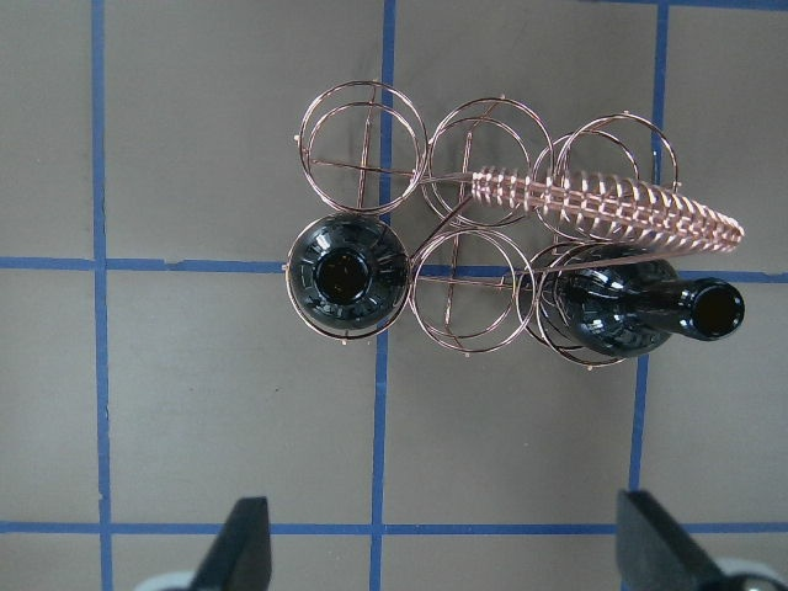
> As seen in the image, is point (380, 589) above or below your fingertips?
below
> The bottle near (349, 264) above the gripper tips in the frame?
yes
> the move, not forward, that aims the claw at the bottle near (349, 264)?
left 3.3 centimeters, up 6.4 centimeters
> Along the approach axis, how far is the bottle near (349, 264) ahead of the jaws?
9.2 centimeters
